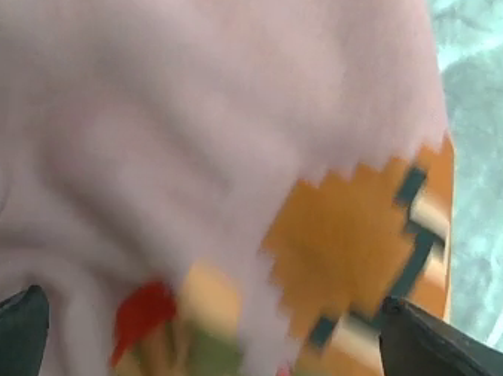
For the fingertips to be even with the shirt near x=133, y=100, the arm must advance 60 mm.
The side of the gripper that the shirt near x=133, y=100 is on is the left.
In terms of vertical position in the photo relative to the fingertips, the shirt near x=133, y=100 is further up.
